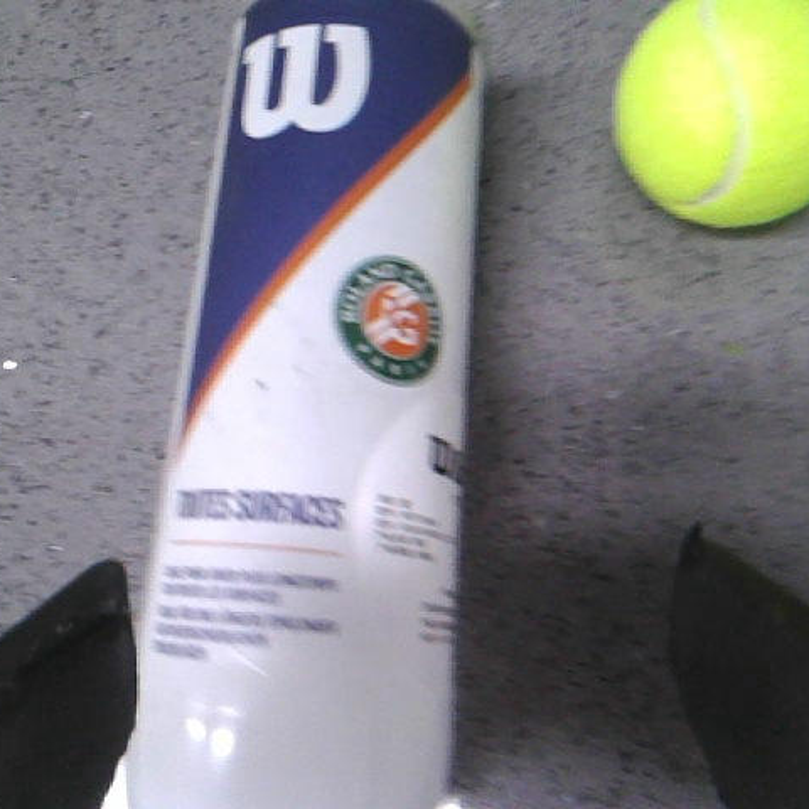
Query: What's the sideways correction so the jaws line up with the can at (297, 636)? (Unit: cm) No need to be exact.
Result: left by 2 cm
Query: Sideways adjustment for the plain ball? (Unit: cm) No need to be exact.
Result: right by 8 cm
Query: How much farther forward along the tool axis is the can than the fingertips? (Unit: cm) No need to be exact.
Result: approx. 4 cm
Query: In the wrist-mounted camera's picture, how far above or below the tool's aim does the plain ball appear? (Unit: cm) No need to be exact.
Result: up by 6 cm
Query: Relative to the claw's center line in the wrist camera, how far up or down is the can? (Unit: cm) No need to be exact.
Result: down by 4 cm
